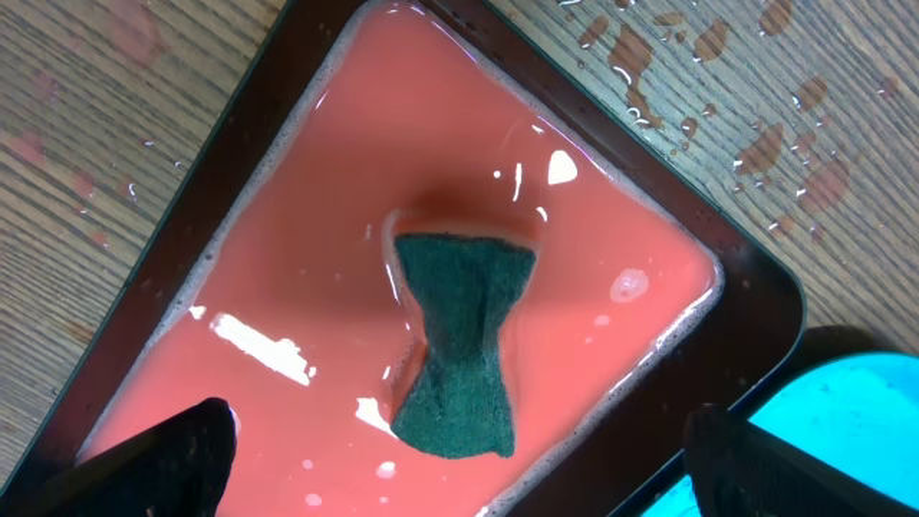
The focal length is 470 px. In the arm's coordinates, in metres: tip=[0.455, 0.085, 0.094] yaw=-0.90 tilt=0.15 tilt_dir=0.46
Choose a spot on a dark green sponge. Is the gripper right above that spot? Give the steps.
Dark green sponge: pixel (463, 345)
Spot straight below the gripper: (452, 297)
Error right in the picture ≈ 0.004 m
Error up in the picture ≈ -0.018 m
Picture right, in the arm's axes = (cos(yaw), sin(yaw)) = (cos(-0.90), sin(-0.90)) = (0.622, -0.783)
Picture up, in the arm's axes = (-sin(yaw), cos(yaw)) = (0.783, 0.622)
Move = error right * picture right + error up * picture up = 0.004 * (0.622, -0.783) + (-0.018) * (0.783, 0.622) = (-0.012, -0.014) m
New position = tip + move = (0.455, 0.085) + (-0.012, -0.014) = (0.443, 0.071) m
Length of the move = sqrt((-0.012)^2 + (-0.014)^2) = 0.018 m
Lined up (within 0.02 m)? 0.018 < 0.02, so yes
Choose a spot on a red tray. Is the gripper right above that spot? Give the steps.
Red tray: pixel (273, 273)
Spot straight below the gripper: (452, 297)
Error right in the picture ≈ -0.070 m
Error up in the picture ≈ -0.002 m
Picture right, in the arm's axes = (cos(yaw), sin(yaw)) = (cos(-0.90), sin(-0.90)) = (0.622, -0.783)
Picture up, in the arm's axes = (-sin(yaw), cos(yaw)) = (0.783, 0.622)
Move = error right * picture right + error up * picture up = -0.070 * (0.622, -0.783) + (-0.002) * (0.783, 0.622) = (-0.045, 0.054) m
New position = tip + move = (0.455, 0.085) + (-0.045, 0.054) = (0.410, 0.139) m
Length of the move = sqrt((-0.045)^2 + 0.054^2) = 0.070 m
Lined up (within 0.02 m)? 0.070 >= 0.02, so no
